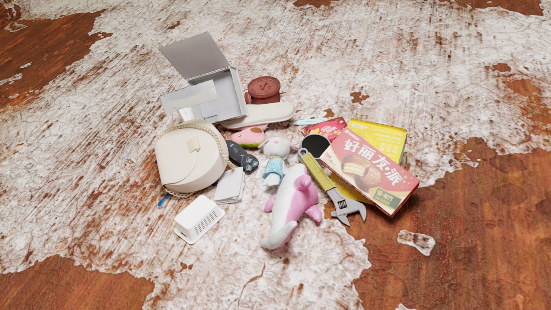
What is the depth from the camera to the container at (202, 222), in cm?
105.4
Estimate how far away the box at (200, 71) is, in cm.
122.3
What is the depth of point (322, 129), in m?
1.24
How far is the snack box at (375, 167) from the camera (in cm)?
101.6
